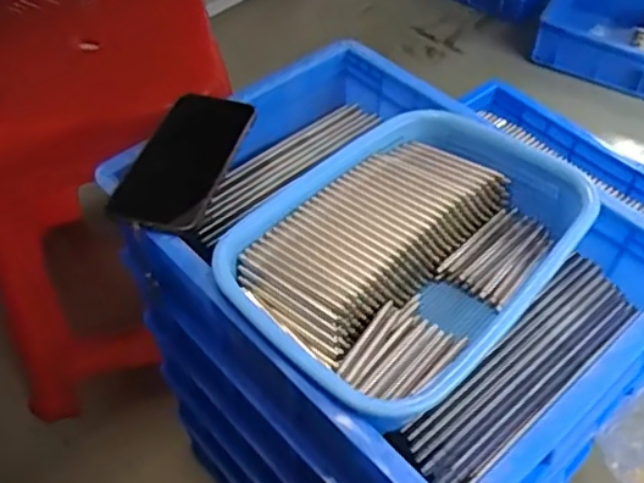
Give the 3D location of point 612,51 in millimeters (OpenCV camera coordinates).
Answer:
(622, -405, 1460)

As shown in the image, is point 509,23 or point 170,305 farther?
point 509,23

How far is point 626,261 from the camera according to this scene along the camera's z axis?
1.859 ft

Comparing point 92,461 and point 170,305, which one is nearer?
point 170,305

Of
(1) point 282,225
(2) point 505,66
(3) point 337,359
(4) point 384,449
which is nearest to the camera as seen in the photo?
(4) point 384,449

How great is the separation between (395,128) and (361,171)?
0.06 meters

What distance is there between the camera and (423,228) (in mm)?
550

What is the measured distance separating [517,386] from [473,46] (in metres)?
1.29

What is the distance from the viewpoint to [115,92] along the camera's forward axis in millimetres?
700

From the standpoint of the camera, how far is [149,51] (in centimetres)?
72.5

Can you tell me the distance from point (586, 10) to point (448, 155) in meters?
1.27

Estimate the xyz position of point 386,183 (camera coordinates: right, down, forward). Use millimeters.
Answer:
(55, -50, 591)

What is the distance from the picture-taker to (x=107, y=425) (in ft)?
3.16

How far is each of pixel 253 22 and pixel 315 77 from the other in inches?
35.62

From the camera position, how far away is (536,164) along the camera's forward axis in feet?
1.89

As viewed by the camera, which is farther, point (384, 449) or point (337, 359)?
point (337, 359)

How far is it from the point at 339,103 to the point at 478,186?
21.0 centimetres

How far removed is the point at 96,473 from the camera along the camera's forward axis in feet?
3.12

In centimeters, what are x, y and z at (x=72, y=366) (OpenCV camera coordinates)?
(-32.1, 16.1, 87.8)

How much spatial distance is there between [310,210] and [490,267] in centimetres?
16.0

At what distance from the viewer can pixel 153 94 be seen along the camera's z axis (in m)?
0.70

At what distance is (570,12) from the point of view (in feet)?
5.45

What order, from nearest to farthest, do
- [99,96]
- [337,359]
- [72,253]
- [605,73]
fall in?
[337,359], [99,96], [72,253], [605,73]
